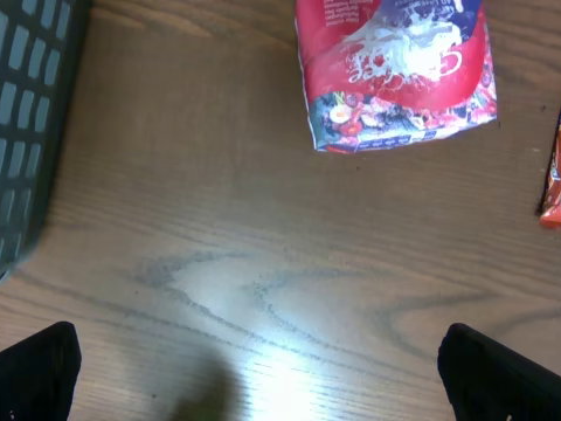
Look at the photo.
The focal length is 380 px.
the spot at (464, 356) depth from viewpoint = 88 millimetres
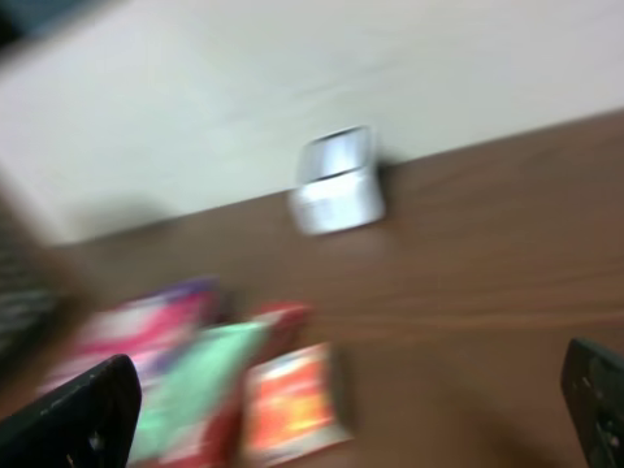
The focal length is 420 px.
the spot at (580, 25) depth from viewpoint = 455 millimetres
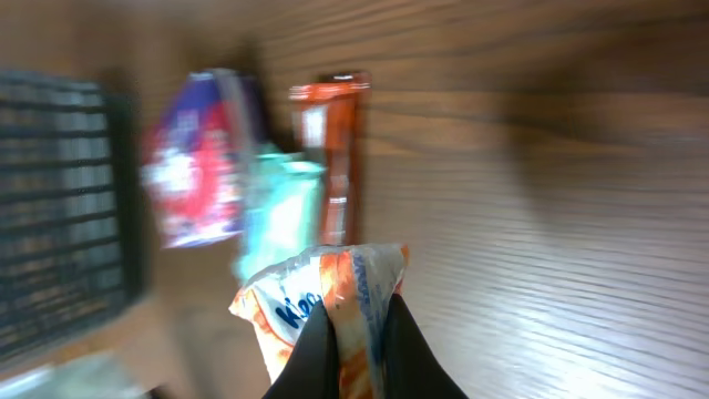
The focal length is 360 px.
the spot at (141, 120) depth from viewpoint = 499 millimetres
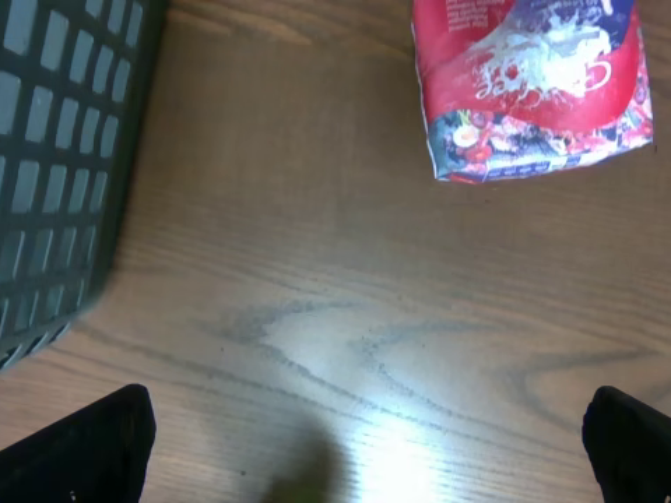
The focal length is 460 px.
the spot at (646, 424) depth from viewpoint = 73 millimetres
